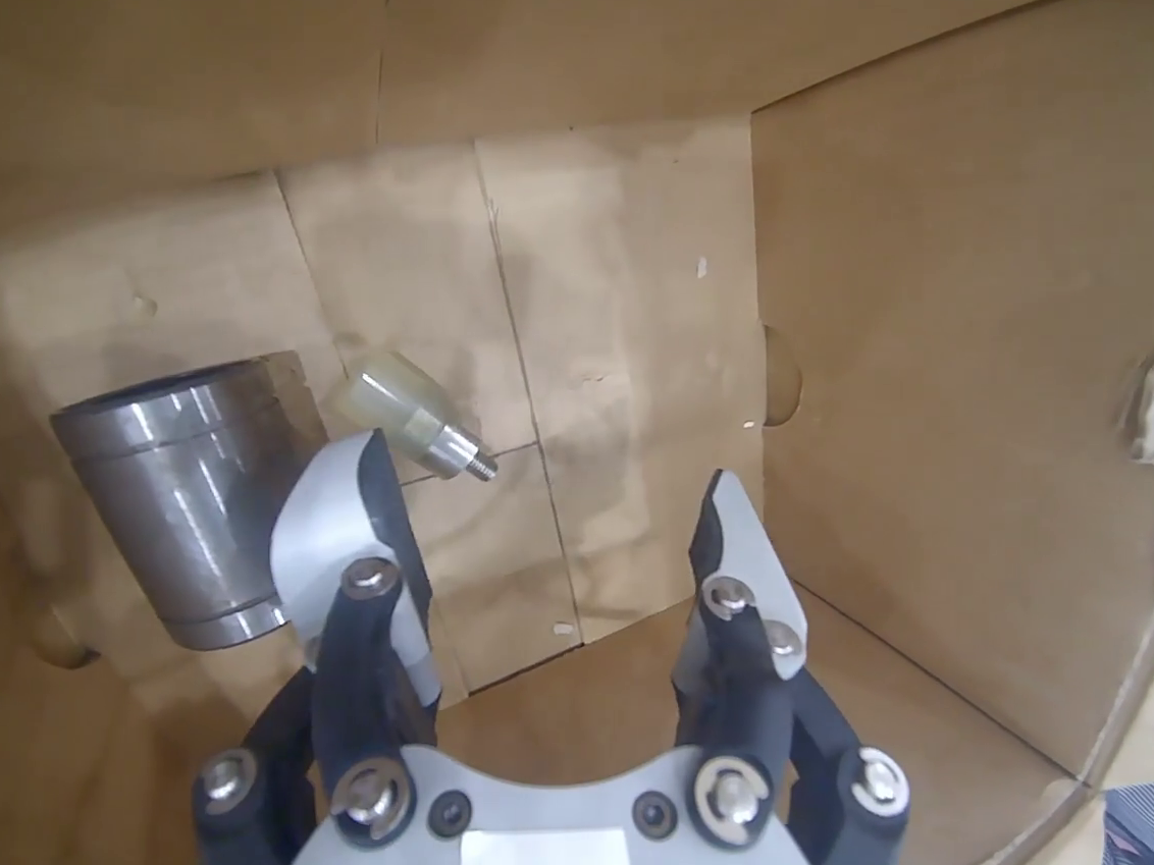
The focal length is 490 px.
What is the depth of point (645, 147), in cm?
17.8
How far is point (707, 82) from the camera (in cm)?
13.8
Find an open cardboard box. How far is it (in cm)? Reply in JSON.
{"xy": [965, 353], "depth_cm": 14.3}
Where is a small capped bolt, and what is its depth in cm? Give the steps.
Pixel: (408, 418)
Opposite edges: (348, 370), (496, 466)
Span in the image = √((496 - 348)² + (466 - 370)²) = 176 px
True span ≈ 6.2 cm
Distance = focal length · true span / span in the image = 490 · 6.2 / 176 = 17.3 cm
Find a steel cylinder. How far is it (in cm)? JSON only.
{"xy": [175, 517], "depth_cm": 11.6}
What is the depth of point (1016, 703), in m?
0.158
